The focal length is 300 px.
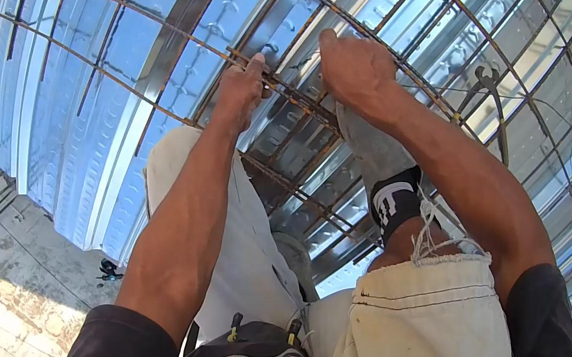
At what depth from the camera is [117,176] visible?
631 millimetres

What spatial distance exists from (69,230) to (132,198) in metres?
0.271

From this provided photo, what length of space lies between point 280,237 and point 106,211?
1.536 feet

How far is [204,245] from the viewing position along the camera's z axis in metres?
0.298

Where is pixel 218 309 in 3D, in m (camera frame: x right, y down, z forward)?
(-0.093, 0.183, 0.384)

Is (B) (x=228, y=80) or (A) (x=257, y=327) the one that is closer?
(A) (x=257, y=327)

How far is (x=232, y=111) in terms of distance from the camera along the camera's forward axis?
0.377 meters

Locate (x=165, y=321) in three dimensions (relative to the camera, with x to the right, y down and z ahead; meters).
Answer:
(-0.099, 0.119, 0.215)

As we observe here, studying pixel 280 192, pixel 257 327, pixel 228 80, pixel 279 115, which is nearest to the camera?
pixel 257 327

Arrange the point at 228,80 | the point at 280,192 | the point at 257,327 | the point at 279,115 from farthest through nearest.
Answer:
the point at 280,192 → the point at 279,115 → the point at 228,80 → the point at 257,327

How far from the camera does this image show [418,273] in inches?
5.60

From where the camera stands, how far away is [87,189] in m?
0.624

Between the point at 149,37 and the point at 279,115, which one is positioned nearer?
the point at 149,37

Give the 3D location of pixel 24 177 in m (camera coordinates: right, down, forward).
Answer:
(-0.817, -0.018, 0.677)

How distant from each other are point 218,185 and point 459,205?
0.263 meters

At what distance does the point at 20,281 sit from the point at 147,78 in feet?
19.493

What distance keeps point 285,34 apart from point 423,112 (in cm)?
29.1

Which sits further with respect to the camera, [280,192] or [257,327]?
[280,192]

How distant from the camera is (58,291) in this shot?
12.912ft

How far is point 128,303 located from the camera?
0.694ft

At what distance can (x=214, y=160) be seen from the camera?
34.7 centimetres

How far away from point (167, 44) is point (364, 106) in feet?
1.189

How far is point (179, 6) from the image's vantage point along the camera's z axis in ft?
1.376
